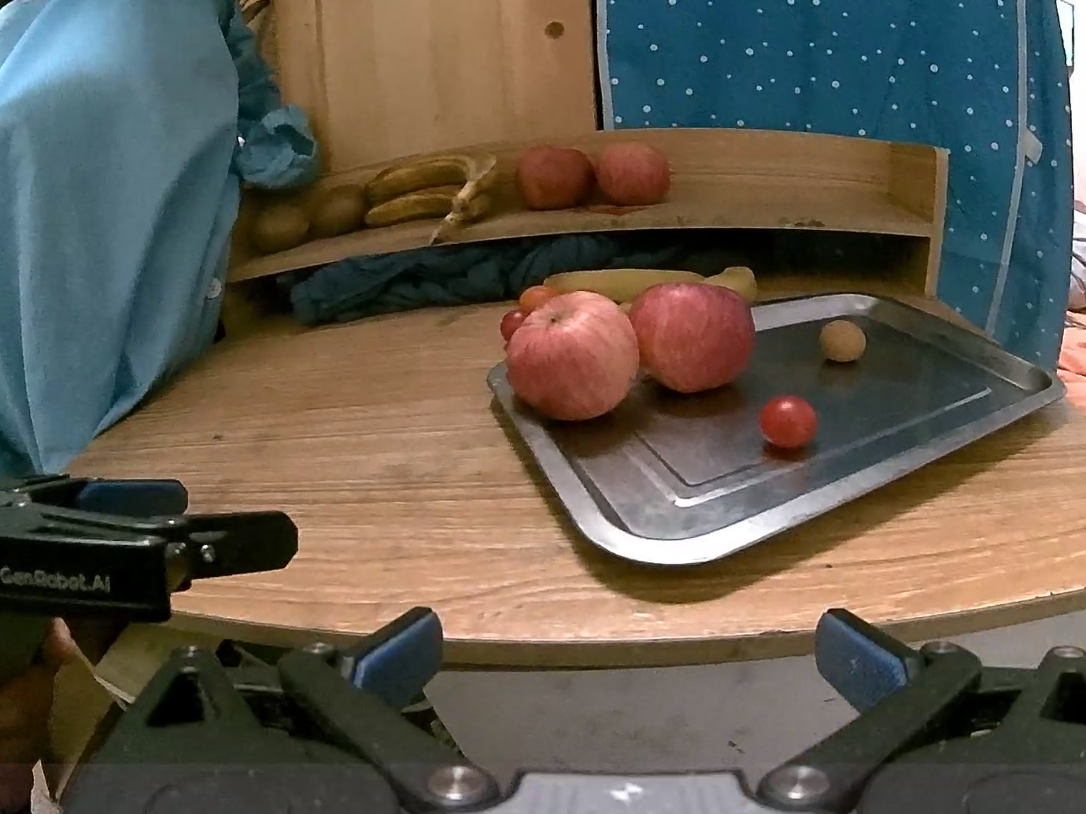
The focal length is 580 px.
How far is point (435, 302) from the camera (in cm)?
47.1
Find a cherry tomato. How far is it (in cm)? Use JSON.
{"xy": [786, 421], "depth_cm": 24.7}
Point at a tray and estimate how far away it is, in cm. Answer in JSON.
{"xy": [672, 478], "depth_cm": 24.4}
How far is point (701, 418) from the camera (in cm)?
28.4
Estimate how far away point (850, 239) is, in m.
0.507
